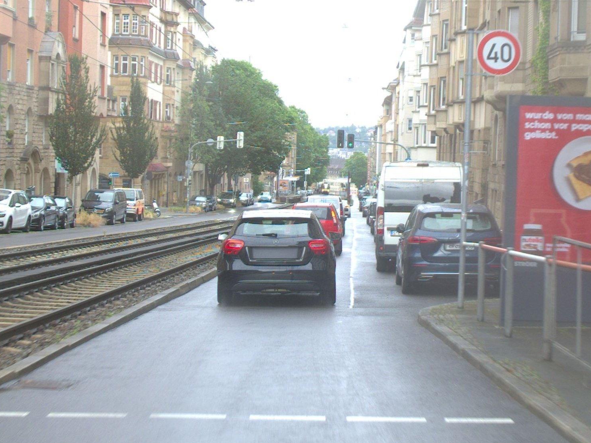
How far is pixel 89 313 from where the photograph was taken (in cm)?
1821

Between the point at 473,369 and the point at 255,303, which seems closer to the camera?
the point at 473,369

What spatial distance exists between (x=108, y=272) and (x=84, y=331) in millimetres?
12547

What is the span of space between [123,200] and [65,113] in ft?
21.8

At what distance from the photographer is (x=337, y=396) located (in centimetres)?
1052

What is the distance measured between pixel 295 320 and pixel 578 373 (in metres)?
6.10

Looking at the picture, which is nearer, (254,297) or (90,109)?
(254,297)

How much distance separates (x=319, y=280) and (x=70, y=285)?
5.70 metres

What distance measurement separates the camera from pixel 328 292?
65.8ft

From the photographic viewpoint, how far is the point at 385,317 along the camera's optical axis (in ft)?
58.8

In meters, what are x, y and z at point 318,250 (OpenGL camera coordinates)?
(0.33, -0.42, -19.61)

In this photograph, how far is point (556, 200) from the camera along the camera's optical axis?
1524cm

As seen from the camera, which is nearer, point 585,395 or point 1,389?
point 585,395

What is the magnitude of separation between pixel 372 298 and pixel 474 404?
11.2 m

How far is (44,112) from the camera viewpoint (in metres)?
74.4

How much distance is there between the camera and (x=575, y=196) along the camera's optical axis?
15.3 m

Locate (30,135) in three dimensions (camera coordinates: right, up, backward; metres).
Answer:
(-13.76, 4.47, -71.13)

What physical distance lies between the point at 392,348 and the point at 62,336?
11.7 feet

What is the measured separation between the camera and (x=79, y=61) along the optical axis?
79210 mm

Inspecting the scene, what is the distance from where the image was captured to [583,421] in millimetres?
8966

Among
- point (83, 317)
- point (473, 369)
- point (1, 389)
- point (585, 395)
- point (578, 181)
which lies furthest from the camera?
point (83, 317)

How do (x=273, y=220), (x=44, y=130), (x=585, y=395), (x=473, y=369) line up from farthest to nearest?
(x=44, y=130), (x=273, y=220), (x=473, y=369), (x=585, y=395)

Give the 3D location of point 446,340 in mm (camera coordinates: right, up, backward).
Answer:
(1615, -1260, -14658)
